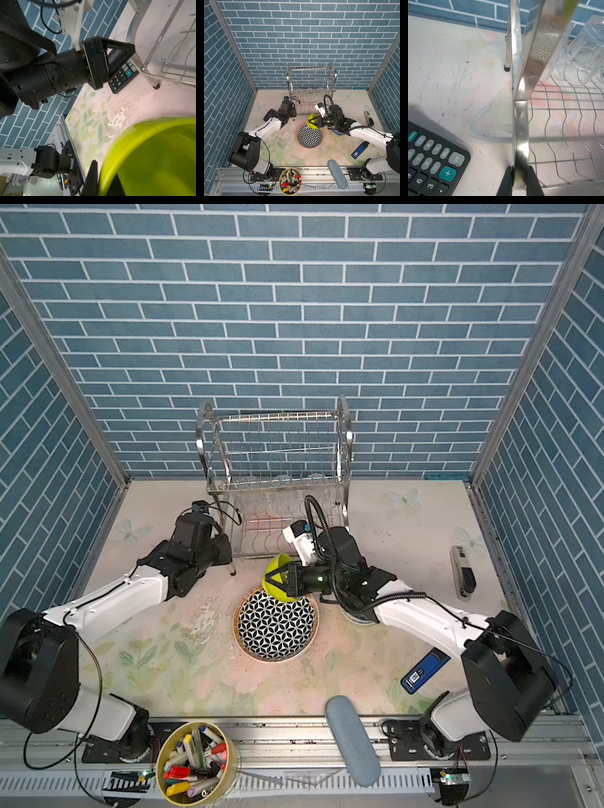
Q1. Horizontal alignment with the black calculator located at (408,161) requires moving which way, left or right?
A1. Left.

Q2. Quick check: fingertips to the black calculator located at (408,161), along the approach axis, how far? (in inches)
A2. 2.2 inches.

